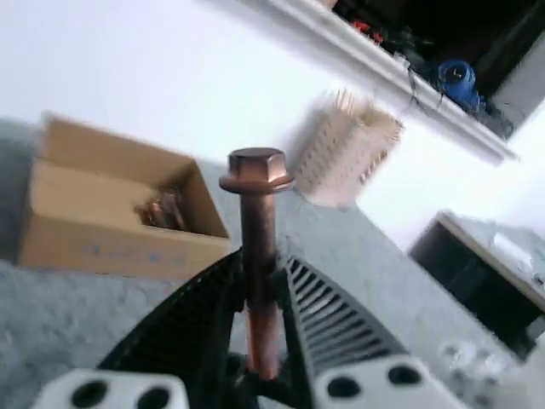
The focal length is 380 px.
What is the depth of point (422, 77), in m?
0.641
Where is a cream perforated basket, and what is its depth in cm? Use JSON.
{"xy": [345, 158], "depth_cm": 57.1}
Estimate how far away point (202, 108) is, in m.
0.495
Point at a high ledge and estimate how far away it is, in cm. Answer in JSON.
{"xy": [383, 64], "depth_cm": 54.5}
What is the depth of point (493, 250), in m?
0.932
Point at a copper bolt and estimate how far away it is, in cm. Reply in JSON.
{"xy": [258, 239], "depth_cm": 11.8}
